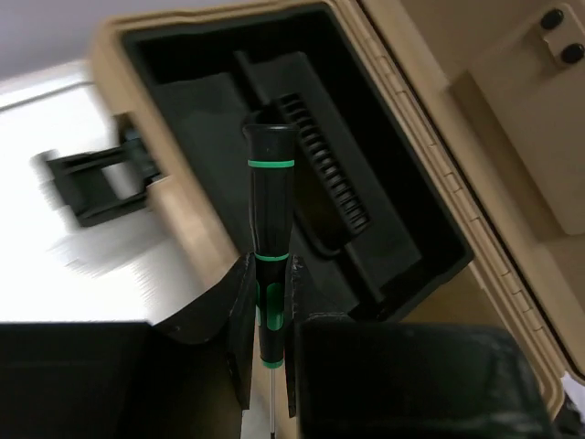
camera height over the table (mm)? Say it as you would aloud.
Three hundred ninety-five millimetres.
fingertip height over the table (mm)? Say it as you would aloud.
Two hundred fifty-eight millimetres.
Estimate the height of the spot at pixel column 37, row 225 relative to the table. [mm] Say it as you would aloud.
Zero millimetres.
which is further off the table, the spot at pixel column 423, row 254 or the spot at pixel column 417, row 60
The spot at pixel column 417, row 60.
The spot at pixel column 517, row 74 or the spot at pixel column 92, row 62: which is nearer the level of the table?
The spot at pixel column 92, row 62.
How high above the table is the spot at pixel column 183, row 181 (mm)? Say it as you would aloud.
One hundred seventy-two millimetres.
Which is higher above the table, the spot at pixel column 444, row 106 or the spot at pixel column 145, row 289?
The spot at pixel column 444, row 106.
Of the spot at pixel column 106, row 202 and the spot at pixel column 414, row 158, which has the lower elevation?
The spot at pixel column 106, row 202.
